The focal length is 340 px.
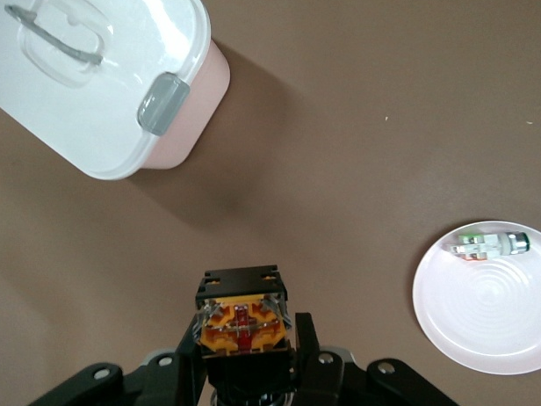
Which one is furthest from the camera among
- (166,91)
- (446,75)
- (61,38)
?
(446,75)

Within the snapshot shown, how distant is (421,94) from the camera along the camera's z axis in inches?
17.32

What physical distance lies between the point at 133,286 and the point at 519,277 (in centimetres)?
55.0

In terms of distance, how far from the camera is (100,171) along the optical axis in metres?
0.386

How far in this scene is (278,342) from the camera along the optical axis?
0.417 feet

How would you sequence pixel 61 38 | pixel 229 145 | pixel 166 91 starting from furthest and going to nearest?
pixel 229 145, pixel 61 38, pixel 166 91

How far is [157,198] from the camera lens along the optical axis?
0.541 metres

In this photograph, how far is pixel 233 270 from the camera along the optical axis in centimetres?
14.8

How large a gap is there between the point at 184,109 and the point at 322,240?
249mm

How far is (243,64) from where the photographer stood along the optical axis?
0.506 meters

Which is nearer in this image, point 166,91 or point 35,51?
point 166,91

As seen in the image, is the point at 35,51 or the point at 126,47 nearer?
the point at 126,47

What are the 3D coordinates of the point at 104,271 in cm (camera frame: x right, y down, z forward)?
(-27.8, 11.5, 56.8)

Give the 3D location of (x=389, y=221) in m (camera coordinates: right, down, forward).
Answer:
(0.158, 0.024, 0.450)

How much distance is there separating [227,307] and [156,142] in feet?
0.998

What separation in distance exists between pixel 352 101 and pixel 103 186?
16.56 inches

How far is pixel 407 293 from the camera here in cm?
44.3

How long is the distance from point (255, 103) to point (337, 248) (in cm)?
24.1

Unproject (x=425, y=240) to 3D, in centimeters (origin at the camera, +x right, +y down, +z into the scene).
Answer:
(20.2, 4.9, 43.8)

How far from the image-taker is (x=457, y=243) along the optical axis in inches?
16.05

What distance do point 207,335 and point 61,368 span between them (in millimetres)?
627

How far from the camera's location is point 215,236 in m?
0.515
